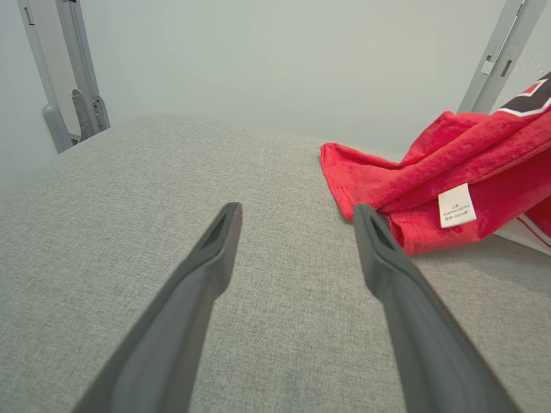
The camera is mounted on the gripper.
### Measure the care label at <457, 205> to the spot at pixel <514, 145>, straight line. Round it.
My estimate is 6 centimeters.

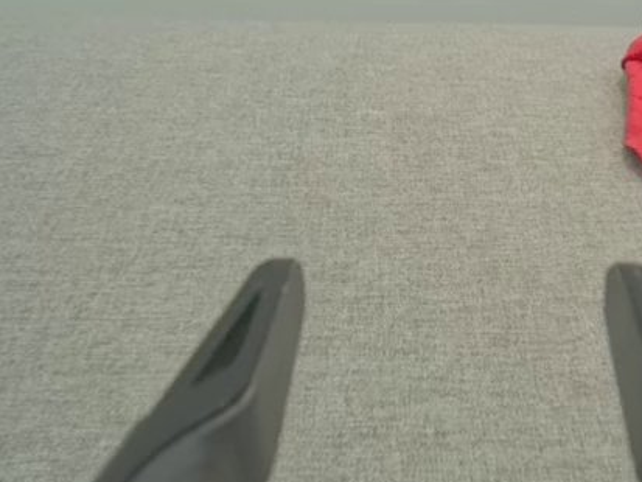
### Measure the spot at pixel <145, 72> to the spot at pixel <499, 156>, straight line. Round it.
My estimate is 16 centimeters.

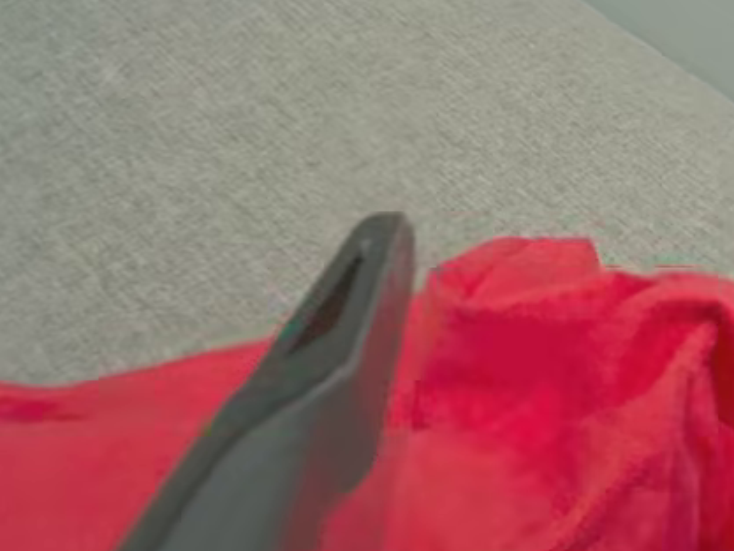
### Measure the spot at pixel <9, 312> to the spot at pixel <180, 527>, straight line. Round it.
My estimate is 15 centimeters.

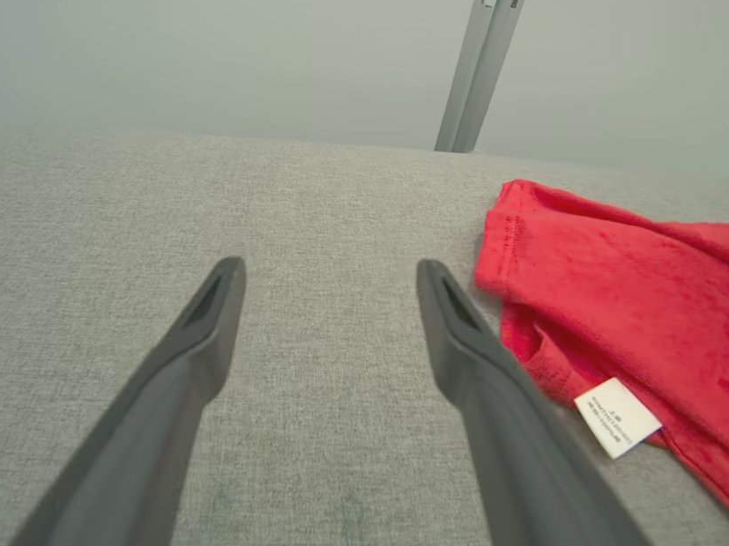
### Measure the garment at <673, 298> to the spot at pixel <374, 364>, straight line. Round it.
My estimate is 16 centimeters.

